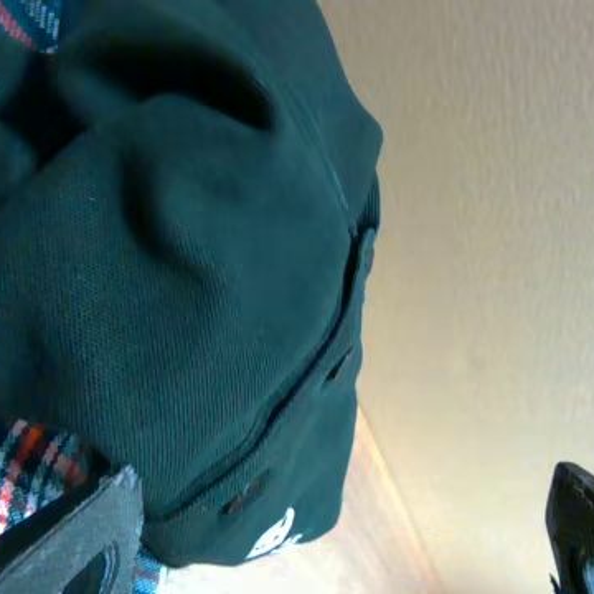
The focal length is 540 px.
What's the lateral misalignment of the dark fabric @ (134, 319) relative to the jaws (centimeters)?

Should be 4.6 cm left.

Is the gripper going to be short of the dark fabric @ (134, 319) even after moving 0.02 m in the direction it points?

Yes

